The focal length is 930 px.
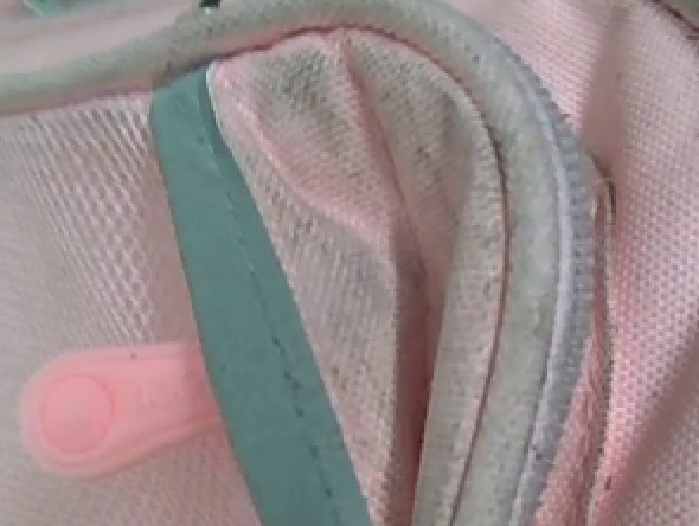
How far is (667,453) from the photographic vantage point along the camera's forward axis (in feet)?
0.304

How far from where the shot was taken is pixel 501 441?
7.7 cm

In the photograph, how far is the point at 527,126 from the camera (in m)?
0.090

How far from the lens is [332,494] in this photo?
0.275ft

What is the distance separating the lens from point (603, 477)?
96 millimetres

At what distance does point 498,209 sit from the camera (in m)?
0.086

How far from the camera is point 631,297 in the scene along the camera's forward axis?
99 millimetres
